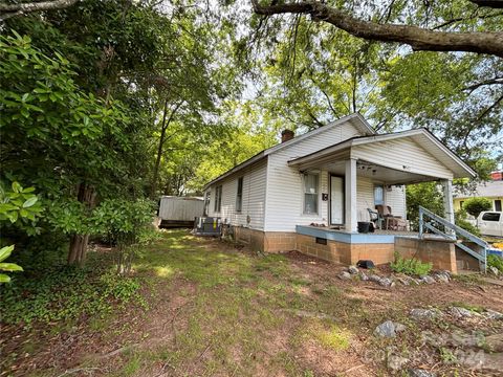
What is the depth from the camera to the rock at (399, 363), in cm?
220.3
